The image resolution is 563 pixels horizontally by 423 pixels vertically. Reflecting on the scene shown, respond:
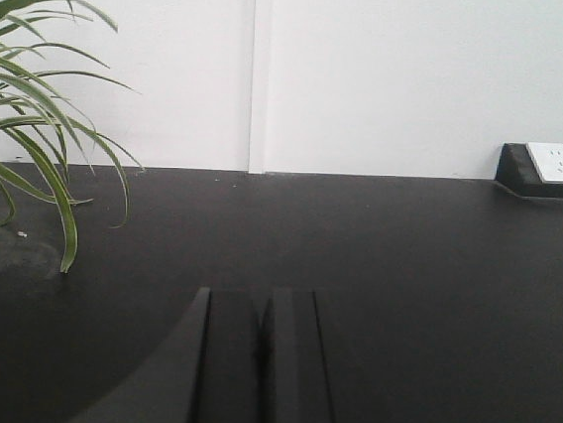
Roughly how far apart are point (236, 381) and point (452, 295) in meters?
0.457

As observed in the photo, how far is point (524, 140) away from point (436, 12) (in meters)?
0.284

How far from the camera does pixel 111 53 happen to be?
766 millimetres

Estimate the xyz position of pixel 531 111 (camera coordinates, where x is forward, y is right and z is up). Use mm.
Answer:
(871, 436, 174)

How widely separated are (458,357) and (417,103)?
541 mm

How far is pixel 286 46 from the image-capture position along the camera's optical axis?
0.790 m

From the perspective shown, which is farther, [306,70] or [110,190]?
[306,70]

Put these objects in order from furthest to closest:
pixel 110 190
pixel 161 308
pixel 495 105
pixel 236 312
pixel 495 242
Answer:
1. pixel 495 105
2. pixel 110 190
3. pixel 495 242
4. pixel 161 308
5. pixel 236 312

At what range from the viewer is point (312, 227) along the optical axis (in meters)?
0.642

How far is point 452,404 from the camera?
14.07 inches

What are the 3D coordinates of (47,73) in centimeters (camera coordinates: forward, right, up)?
(54.4, -26.5, 15.5)

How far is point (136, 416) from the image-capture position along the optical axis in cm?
7.1

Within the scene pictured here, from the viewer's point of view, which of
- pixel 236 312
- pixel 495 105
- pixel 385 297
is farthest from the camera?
pixel 495 105

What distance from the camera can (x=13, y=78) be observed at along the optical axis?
351 millimetres

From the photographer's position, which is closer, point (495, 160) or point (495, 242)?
point (495, 242)

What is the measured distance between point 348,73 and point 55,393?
65.3 centimetres

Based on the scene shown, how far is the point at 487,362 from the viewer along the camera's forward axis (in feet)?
1.327

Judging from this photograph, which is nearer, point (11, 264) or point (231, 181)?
point (11, 264)

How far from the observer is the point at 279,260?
21.57 inches

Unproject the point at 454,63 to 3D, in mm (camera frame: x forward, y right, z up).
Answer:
(826, 288, 248)

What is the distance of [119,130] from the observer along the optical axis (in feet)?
2.664

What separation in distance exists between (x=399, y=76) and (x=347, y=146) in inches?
5.65

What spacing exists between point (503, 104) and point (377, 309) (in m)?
0.563
